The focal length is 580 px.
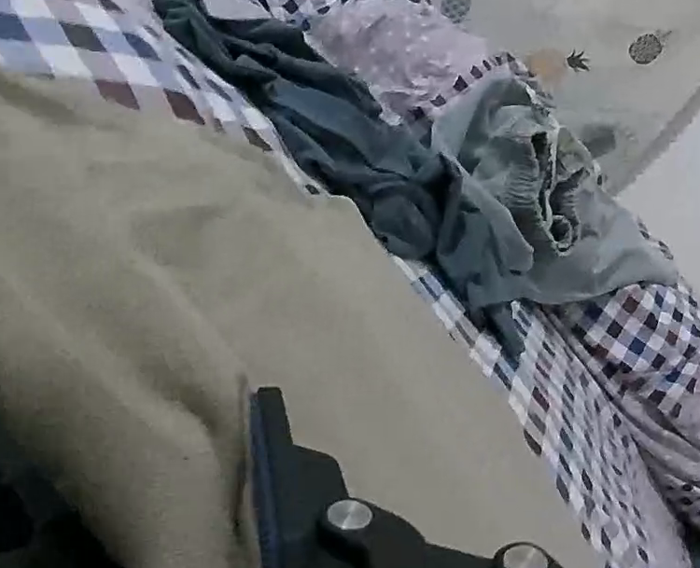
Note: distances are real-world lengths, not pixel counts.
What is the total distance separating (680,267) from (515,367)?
3.300 ft

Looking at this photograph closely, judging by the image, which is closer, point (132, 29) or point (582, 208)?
point (132, 29)

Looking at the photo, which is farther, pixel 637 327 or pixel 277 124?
pixel 637 327

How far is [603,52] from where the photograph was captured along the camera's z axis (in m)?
1.240

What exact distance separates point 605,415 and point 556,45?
898 millimetres

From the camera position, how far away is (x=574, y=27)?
1250 millimetres

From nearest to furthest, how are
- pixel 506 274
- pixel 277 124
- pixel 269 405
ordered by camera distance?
pixel 269 405 < pixel 277 124 < pixel 506 274

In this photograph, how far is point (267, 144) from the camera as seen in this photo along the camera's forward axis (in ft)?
1.275

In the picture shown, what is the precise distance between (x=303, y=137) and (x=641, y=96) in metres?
1.150

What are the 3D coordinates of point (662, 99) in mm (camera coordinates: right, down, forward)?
(791, -426, 1212)

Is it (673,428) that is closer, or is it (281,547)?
(281,547)

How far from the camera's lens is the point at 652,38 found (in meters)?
1.194

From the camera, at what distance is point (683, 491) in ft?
2.807

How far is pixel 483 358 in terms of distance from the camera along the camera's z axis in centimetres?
46.8

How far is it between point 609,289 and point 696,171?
64.0cm

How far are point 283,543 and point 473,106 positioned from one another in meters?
0.821

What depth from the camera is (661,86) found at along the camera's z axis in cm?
120.7

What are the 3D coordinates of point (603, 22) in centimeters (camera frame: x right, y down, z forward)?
(66.2, -62.0, 122.6)

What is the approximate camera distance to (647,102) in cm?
122.6

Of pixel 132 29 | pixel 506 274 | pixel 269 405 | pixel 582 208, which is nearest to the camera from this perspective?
pixel 269 405

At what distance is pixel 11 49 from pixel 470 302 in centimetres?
42.3

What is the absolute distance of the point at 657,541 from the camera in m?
0.654

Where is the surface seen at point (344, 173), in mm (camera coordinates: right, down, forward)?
(-3, -88, 455)
